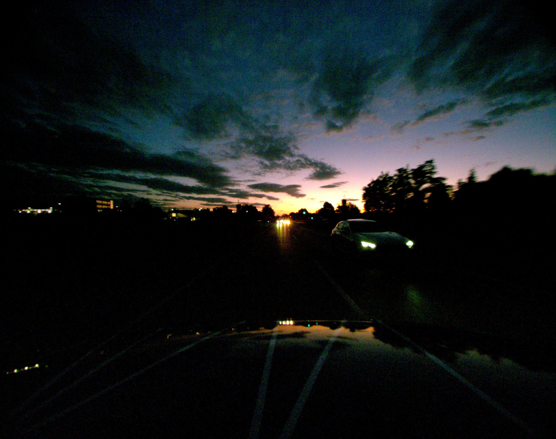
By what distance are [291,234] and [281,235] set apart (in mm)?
1099

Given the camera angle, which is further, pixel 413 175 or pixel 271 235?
pixel 413 175

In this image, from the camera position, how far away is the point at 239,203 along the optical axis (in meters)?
20.8

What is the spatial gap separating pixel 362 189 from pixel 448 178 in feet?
52.8

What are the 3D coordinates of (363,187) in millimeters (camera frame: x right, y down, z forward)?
(18393, -7478, 42311)

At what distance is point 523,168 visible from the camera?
2273 centimetres

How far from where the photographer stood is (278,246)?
1217cm

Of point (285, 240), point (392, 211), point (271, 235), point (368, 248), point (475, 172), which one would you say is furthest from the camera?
point (392, 211)

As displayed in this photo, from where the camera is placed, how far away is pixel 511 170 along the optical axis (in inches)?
937

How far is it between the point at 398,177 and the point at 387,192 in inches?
283

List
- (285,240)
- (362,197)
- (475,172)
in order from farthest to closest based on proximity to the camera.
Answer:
(362,197)
(475,172)
(285,240)

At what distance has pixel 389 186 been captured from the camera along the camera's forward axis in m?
37.7

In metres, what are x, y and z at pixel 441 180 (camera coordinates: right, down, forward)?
(25.73, -6.53, 30.85)

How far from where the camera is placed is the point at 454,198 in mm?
24435

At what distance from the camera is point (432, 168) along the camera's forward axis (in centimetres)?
2972

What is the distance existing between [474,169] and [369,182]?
51.6 feet

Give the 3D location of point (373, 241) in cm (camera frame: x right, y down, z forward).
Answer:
(365, 76, 756)

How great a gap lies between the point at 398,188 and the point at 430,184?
478 cm

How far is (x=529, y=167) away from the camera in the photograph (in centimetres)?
2242

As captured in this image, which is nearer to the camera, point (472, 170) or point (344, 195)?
point (344, 195)

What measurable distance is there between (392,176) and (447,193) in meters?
14.5

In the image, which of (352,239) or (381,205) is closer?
(352,239)

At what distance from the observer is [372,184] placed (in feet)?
130
